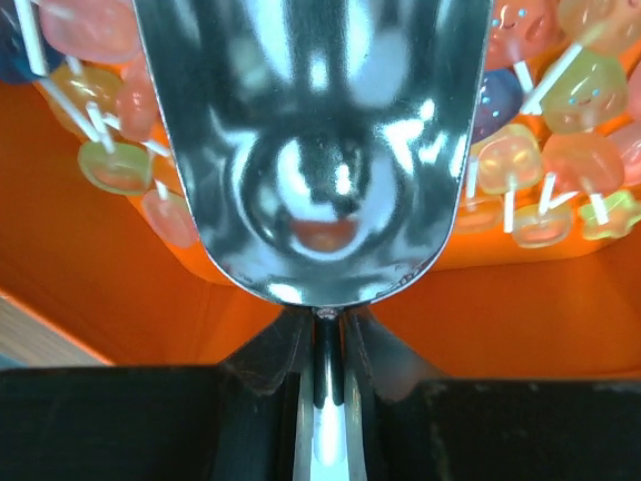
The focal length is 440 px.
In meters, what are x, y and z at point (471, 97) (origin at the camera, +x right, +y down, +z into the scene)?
(0.028, -0.026, 0.079)

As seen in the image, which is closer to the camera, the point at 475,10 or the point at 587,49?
the point at 475,10

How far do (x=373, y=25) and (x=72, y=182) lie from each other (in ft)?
0.351

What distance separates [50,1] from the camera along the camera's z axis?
9.6cm

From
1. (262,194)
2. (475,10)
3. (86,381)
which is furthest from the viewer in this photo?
(262,194)

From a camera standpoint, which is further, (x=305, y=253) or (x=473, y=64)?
(x=305, y=253)

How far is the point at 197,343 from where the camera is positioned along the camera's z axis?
18.7cm

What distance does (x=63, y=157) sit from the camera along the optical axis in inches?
5.21

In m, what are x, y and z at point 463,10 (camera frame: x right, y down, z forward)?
(0.023, -0.038, 0.070)

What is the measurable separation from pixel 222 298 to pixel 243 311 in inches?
0.48

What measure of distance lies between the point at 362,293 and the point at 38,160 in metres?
0.096

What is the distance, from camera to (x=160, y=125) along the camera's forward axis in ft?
0.408

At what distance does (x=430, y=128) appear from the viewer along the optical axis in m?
0.083

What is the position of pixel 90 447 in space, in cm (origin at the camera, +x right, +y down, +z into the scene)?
(-1.7, 1.5, 3.2)

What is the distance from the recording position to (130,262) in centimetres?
15.8

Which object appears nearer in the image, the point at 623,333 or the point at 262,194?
the point at 262,194

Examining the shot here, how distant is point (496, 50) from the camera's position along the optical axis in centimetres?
10.0

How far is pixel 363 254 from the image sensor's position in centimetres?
9.8

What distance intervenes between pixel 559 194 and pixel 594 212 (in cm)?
1.7

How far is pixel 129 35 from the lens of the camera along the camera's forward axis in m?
0.104

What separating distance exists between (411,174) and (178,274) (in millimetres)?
131

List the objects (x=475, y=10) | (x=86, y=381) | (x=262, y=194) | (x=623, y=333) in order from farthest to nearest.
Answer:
(x=623, y=333), (x=262, y=194), (x=475, y=10), (x=86, y=381)

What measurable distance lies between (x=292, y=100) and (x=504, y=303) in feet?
0.434
